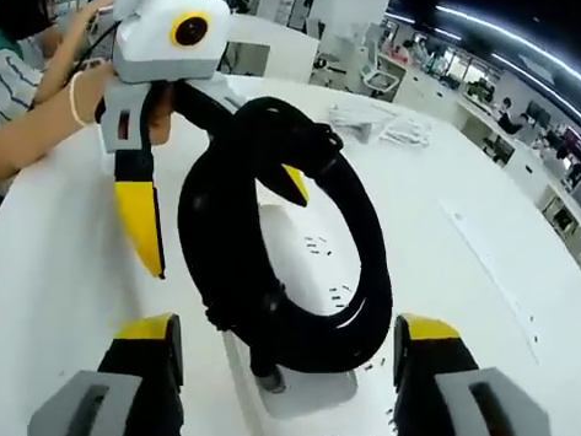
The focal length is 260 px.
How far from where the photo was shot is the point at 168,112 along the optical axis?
0.171 metres

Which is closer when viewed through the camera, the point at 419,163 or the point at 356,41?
the point at 419,163

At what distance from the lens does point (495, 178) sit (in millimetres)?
556

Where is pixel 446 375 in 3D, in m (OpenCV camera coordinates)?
(0.050, 0.051, 0.061)

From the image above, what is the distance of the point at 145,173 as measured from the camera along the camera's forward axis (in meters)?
0.117

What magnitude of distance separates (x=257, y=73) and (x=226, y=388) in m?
2.216

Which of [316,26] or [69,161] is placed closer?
[69,161]

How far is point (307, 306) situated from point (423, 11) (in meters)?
5.856

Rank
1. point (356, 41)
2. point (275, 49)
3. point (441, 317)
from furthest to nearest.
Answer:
point (356, 41), point (275, 49), point (441, 317)

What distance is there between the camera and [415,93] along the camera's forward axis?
2.340 m

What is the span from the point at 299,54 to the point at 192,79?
2.030 m

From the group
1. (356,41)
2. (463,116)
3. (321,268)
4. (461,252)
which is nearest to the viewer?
(321,268)

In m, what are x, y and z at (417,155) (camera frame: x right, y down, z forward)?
(0.252, -0.123, 0.463)

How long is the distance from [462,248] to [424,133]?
0.287m

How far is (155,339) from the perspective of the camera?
0.081 meters

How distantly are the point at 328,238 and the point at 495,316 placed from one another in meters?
0.233

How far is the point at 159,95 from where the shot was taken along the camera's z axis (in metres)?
0.155

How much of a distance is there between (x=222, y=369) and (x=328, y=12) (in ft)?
15.641

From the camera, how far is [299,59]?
5.988 ft

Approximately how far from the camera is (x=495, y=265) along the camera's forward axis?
28.5cm

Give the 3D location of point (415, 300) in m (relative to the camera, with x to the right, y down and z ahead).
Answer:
(0.118, 0.079, 0.217)

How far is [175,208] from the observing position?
8.91 inches

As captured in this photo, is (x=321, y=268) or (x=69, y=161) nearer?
(x=321, y=268)
